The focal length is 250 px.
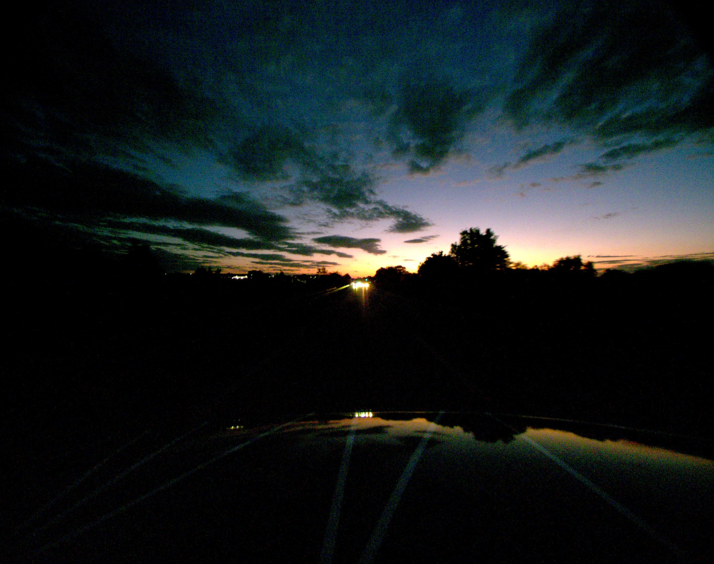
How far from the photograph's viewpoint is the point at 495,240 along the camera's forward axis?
40.1 meters

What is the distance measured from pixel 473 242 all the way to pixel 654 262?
24.1 meters

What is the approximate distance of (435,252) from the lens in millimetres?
68345

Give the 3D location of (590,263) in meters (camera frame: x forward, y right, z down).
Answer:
(76.59, 70.80, -6.35)

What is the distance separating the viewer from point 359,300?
73.0 feet

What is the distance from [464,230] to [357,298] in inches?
1195

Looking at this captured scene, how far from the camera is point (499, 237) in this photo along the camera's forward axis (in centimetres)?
4135

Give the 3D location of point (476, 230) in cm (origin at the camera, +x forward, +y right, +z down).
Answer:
(4389, 2068, -953)

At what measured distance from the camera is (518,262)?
33.6m

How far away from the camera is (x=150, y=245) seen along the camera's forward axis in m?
46.1

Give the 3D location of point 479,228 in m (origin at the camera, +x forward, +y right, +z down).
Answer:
(44.67, 21.61, -9.92)

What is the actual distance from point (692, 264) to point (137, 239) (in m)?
77.6

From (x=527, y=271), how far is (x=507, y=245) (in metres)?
11.7

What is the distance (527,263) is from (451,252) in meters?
19.6

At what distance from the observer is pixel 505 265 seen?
127ft

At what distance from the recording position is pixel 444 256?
62.5 meters

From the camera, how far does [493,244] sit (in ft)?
133
